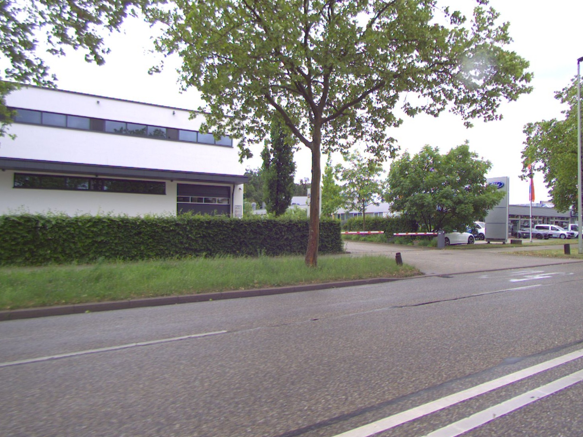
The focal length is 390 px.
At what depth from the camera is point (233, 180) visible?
103ft

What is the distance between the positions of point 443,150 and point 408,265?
47.5ft

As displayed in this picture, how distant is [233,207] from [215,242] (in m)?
15.9

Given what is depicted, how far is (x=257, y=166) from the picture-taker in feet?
71.0

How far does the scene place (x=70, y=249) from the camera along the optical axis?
43.0 feet

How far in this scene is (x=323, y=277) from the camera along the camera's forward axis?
435 inches

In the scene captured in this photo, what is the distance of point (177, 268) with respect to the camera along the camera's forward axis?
1095 cm

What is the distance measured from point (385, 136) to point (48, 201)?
72.9 feet

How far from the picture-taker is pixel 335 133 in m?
15.7

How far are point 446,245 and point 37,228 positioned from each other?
21.0m

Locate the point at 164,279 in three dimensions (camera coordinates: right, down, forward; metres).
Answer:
(-3.11, 1.44, 9.64)

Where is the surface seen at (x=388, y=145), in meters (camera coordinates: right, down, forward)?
(3.61, -2.64, 14.45)

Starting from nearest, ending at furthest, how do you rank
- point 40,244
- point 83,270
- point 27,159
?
1. point 83,270
2. point 40,244
3. point 27,159

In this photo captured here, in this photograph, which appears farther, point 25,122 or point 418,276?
point 25,122

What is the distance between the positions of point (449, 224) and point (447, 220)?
570 mm

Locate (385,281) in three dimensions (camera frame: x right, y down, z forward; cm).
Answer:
(268, 171, 1103)

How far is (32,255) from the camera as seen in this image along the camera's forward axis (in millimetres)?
12532

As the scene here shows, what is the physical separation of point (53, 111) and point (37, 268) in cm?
1943

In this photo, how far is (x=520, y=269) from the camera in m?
13.2

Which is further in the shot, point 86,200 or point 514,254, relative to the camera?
point 86,200

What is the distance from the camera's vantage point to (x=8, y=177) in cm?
2425

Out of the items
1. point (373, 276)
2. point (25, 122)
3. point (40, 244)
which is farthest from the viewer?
point (25, 122)

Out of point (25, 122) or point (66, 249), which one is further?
point (25, 122)
